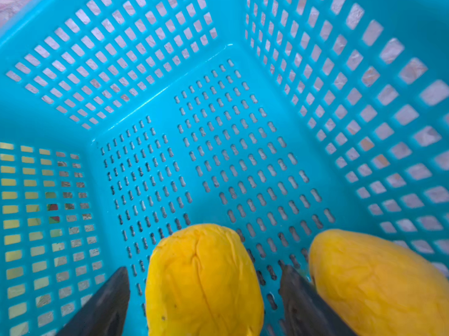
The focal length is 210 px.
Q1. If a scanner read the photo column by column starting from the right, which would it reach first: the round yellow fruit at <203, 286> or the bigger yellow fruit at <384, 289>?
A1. the bigger yellow fruit

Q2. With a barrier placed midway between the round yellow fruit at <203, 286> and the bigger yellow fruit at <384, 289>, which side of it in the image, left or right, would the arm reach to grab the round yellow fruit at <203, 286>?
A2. left

